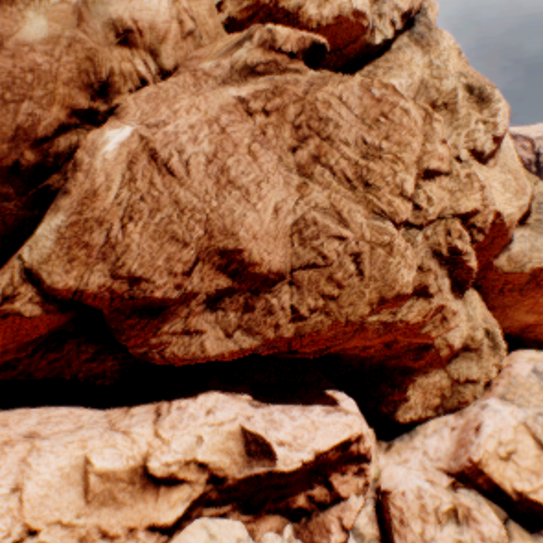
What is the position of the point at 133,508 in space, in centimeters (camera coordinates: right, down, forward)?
(-330, 561, 1494)

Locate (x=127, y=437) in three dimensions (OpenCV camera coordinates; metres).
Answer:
(-3.54, 4.02, 15.22)

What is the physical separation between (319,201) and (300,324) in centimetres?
346

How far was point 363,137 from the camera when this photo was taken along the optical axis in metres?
16.5

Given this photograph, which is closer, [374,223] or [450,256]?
[374,223]

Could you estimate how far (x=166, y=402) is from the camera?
17085mm

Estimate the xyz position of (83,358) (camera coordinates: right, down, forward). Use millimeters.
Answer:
(-5325, 2369, 17240)

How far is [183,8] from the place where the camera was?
1777 centimetres

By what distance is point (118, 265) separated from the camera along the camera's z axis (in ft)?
48.1

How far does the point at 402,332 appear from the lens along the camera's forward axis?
19.6m

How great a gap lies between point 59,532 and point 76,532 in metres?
0.42

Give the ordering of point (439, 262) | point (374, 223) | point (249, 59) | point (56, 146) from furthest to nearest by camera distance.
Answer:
point (439, 262) → point (249, 59) → point (374, 223) → point (56, 146)

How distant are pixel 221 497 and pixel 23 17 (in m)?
13.2

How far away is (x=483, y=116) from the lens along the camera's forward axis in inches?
805

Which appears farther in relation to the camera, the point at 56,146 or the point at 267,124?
the point at 267,124

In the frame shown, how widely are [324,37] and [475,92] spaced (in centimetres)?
611

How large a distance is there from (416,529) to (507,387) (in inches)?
247

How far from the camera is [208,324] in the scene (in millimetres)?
15902

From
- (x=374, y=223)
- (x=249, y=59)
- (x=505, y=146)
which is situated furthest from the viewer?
(x=505, y=146)

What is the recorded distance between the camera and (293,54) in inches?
705

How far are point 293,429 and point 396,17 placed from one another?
15494 millimetres

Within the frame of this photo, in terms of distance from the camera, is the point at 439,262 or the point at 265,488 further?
the point at 439,262

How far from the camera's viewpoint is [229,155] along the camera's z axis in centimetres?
1519
